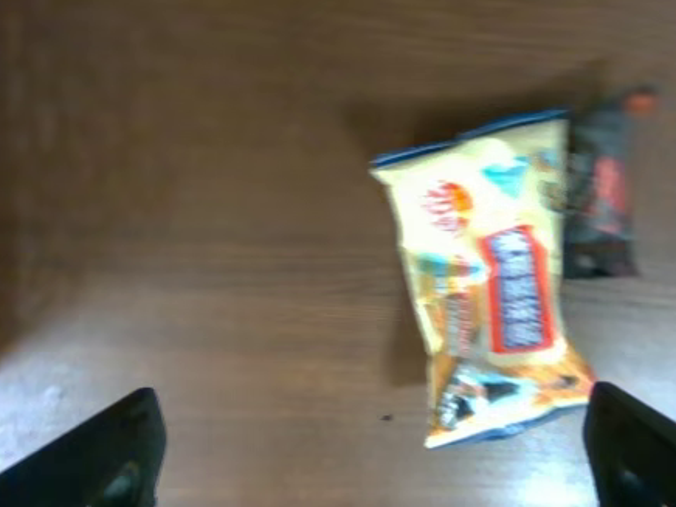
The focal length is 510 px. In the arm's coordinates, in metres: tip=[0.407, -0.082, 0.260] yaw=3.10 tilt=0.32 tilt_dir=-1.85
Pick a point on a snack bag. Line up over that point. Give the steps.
Snack bag: pixel (475, 186)
Where the gripper would land: (347, 226)
Gap right in the image ≈ 0.083 m
Gap up in the image ≈ 0.030 m
Image right, in the arm's axes = (cos(yaw), sin(yaw)) = (cos(3.10), sin(3.10)) = (-0.999, 0.042)
Image up, in the arm's axes = (-sin(yaw), cos(yaw)) = (-0.042, -0.999)
Move = gap right × image right + gap up × image up = 0.083 × (-0.999, 0.042) + 0.030 × (-0.042, -0.999) = (-0.084, -0.026) m
Target = tip + move = (0.407, -0.082) + (-0.084, -0.026) = (0.323, -0.108) m
Length of the move = √((-0.084)² + (-0.026)²) = 0.088 m
Lined up before the move (within 0.02 m)? 0.088 ≥ 0.02, so no
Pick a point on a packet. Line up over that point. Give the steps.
Packet: pixel (599, 200)
Where the gripper would land: (347, 226)
Gap right in the image ≈ 0.166 m
Gap up in the image ≈ 0.022 m
Image right, in the arm's axes = (cos(yaw), sin(yaw)) = (cos(3.10), sin(3.10)) = (-0.999, 0.042)
Image up, in the arm's axes = (-sin(yaw), cos(yaw)) = (-0.042, -0.999)
Move = gap right × image right + gap up × image up = 0.166 × (-0.999, 0.042) + 0.022 × (-0.042, -0.999) = (-0.167, -0.015) m
Target = tip + move = (0.407, -0.082) + (-0.167, -0.015) = (0.240, -0.097) m
Length of the move = √((-0.167)² + (-0.015)²) = 0.168 m
Lined up before the move (within 0.02 m)? 0.168 ≥ 0.02, so no
